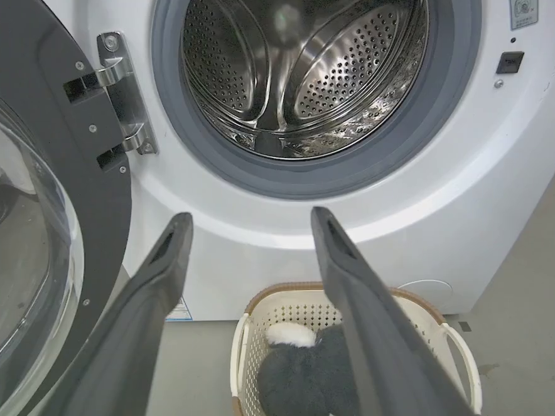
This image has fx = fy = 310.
Now determine: pixel (34, 110) or pixel (526, 90), which is farther from the camera? pixel (526, 90)
Tell me how far into the scene pixel (255, 209) sits, measured from the camera. Give it in m. 0.445 m
What is the distance between the camera and pixel (503, 327) in m? 0.611 m
What's the camera's distance to pixel (75, 203) in m? 0.281 m
Distance between pixel (34, 110) and pixel (503, 327) please
Give it in m. 0.794 m
Tell me the distance from the viewpoint to pixel (518, 202). Give it in m. 0.421 m
